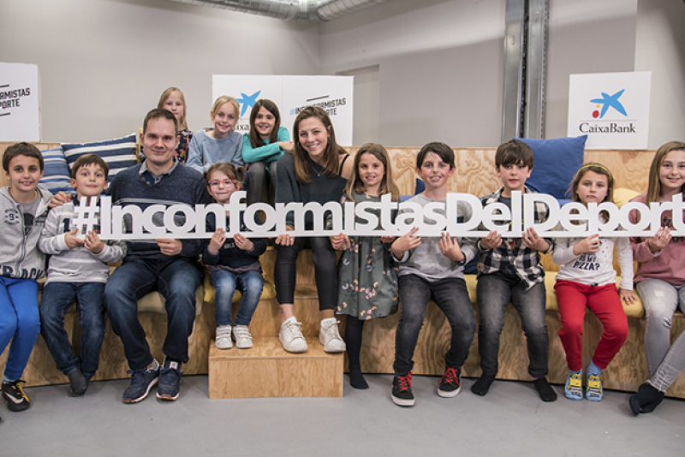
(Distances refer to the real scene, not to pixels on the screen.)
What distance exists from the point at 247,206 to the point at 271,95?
8.56 ft

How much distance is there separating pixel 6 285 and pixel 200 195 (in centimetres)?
84

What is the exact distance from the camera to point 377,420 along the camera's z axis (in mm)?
1750

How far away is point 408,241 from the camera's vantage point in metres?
1.96

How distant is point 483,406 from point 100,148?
92.8 inches

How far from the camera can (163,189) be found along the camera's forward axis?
2.11 meters

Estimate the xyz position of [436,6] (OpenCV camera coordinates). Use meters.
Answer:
(1.02, -2.42, 5.26)

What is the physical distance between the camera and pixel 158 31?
209 inches

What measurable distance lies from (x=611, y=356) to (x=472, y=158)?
4.24 ft

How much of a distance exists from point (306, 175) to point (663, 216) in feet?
5.16

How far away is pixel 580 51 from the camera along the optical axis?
4137mm

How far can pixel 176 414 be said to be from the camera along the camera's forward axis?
5.83 ft

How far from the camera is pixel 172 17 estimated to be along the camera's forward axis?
5410 millimetres

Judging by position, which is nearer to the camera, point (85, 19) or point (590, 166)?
point (590, 166)

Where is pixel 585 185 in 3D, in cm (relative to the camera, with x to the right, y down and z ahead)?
(104, -19, 208)

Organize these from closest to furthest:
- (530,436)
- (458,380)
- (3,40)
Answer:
(530,436) < (458,380) < (3,40)

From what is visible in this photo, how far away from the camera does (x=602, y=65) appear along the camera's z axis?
159 inches

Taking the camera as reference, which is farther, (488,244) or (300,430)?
(488,244)

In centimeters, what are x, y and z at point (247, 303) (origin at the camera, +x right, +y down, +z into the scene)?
(-41, 32, 206)

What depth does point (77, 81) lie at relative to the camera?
4.91m

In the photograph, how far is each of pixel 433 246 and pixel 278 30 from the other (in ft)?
16.5

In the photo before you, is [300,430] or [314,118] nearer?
[300,430]

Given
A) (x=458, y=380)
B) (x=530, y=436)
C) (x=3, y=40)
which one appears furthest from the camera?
(x=3, y=40)
